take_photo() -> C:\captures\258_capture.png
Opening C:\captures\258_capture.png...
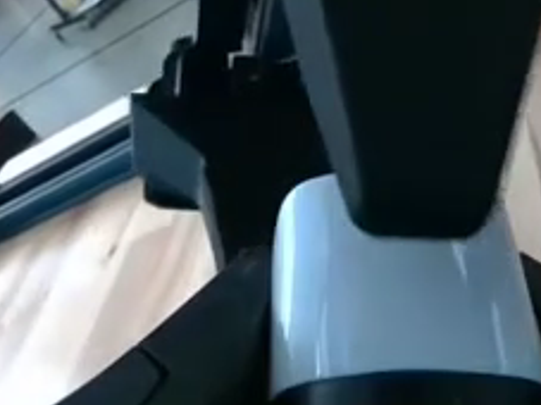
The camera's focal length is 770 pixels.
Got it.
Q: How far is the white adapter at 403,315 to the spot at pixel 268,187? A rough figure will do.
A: 7 cm.
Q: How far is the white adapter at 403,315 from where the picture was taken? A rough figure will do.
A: 7 cm.
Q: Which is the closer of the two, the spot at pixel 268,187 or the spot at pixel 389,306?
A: The spot at pixel 389,306.
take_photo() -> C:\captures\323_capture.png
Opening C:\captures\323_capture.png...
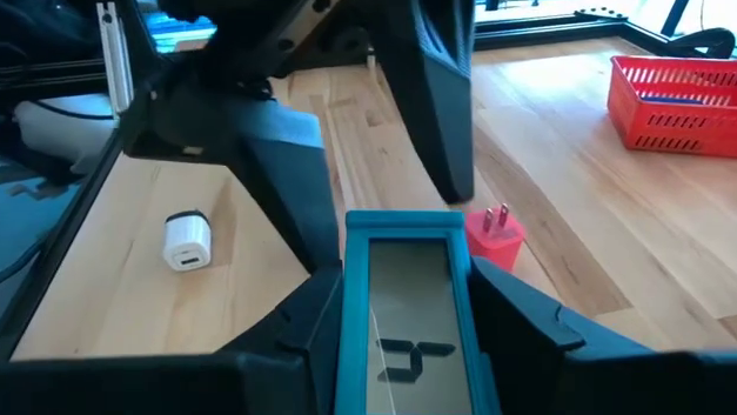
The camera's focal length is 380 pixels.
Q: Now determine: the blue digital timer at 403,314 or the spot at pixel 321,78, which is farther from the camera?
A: The spot at pixel 321,78.
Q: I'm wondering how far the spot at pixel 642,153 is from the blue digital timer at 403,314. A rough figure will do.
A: 40 cm.
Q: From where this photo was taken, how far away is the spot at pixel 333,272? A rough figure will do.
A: 9 cm.
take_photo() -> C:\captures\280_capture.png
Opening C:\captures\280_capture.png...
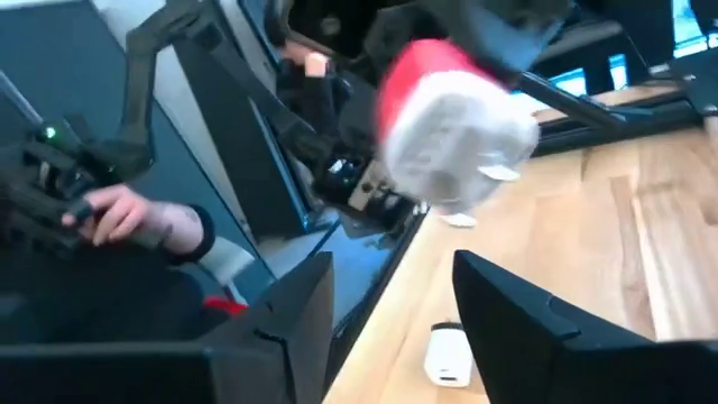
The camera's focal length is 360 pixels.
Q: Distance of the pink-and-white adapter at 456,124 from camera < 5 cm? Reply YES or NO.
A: NO.
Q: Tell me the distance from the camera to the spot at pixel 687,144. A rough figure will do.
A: 38 cm.
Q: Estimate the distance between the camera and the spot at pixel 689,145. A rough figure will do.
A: 38 cm.
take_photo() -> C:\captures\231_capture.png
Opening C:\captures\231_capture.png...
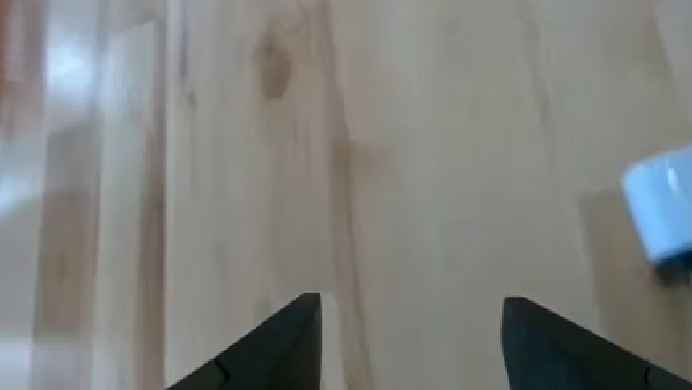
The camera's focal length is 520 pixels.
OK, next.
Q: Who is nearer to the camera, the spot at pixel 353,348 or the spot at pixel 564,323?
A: The spot at pixel 564,323.
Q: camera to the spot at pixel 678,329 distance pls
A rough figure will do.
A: 16 cm.
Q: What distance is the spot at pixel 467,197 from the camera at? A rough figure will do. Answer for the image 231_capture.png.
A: 20 cm.
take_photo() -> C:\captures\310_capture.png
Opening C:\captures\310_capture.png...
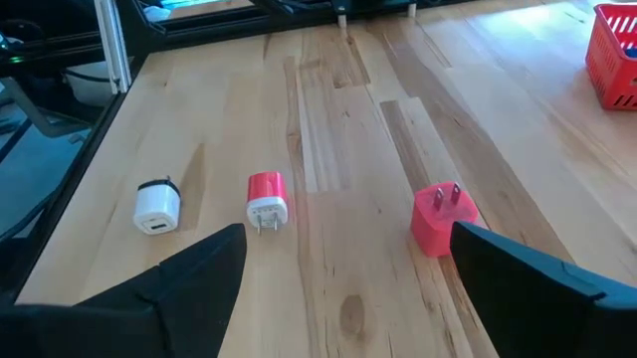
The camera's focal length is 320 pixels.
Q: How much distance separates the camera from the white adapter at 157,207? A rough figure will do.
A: 25 cm.
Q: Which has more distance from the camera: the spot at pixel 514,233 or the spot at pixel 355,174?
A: The spot at pixel 355,174.
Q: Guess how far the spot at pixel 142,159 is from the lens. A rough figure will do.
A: 34 cm.
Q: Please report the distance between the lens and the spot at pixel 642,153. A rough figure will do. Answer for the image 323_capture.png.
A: 38 cm.
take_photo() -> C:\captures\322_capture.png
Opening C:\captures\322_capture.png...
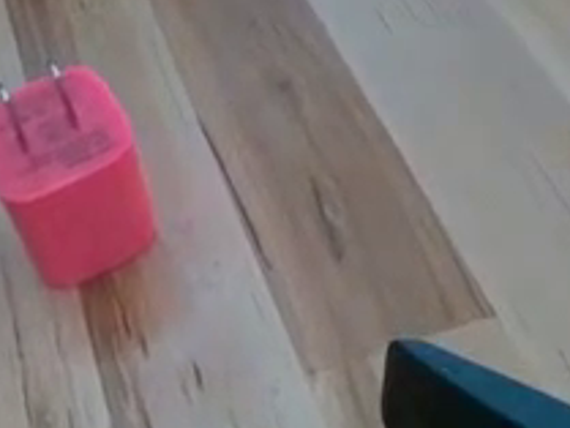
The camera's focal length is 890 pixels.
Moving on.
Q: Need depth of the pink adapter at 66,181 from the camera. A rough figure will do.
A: 19 cm.
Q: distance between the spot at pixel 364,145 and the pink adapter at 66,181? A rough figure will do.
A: 8 cm.
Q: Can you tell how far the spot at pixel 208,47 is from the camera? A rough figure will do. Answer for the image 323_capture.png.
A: 13 cm.
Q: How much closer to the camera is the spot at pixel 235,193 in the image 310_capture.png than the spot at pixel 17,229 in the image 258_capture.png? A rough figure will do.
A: 34 cm.
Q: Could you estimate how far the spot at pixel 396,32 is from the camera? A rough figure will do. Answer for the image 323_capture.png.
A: 9 cm.
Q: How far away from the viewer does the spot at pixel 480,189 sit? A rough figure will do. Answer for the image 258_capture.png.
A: 6 cm.
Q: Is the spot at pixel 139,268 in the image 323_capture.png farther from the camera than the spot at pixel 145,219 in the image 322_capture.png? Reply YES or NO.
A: YES.
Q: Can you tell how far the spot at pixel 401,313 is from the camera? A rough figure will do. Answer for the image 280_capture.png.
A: 35 cm.
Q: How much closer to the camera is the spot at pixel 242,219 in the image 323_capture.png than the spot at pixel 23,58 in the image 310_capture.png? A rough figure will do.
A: 18 cm.
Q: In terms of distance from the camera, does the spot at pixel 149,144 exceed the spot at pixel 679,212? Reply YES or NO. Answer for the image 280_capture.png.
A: YES.
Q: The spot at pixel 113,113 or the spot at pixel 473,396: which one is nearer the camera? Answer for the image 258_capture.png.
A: The spot at pixel 473,396.
